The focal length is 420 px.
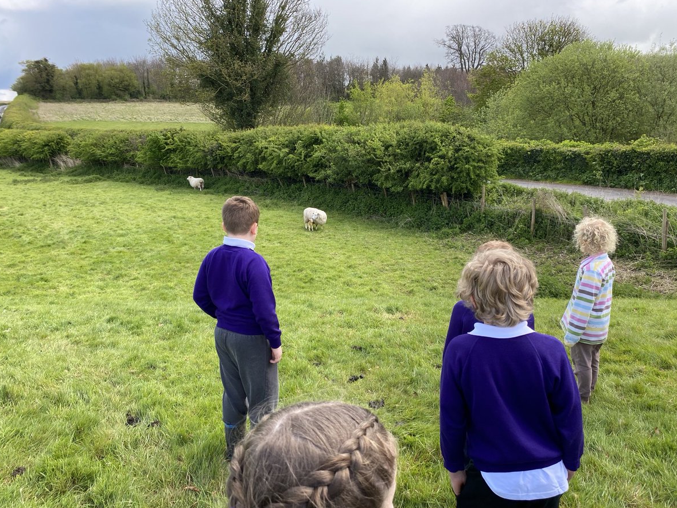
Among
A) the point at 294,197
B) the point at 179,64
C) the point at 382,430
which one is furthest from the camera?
the point at 179,64

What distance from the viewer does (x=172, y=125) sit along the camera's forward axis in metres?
47.6

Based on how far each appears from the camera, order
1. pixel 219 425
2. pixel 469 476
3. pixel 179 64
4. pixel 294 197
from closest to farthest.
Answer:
pixel 469 476
pixel 219 425
pixel 294 197
pixel 179 64

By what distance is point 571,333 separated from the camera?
3.67 m

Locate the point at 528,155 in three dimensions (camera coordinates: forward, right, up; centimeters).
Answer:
(2275, 1035, 536)

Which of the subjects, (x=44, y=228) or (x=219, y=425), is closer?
(x=219, y=425)

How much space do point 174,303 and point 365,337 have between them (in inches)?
168

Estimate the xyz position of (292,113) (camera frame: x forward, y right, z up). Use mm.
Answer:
(30769, -3417, 10390)

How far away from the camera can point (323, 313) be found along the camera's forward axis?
290 inches

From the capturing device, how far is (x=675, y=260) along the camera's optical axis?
10.4 metres

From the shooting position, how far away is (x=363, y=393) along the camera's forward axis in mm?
4240

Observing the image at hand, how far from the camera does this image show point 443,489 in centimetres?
278

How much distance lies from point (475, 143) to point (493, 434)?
1362 cm

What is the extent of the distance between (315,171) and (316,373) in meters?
15.2

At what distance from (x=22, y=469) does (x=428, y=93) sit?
40895mm

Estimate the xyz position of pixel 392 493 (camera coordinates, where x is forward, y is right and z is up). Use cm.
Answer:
(110, 14, -63)

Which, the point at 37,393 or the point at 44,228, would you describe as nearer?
the point at 37,393

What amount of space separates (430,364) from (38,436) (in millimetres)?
3773

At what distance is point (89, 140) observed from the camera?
26.6 meters

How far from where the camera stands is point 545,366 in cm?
176

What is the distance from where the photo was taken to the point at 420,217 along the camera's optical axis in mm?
15254

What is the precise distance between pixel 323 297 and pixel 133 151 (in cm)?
2232

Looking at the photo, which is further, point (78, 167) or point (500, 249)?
point (78, 167)
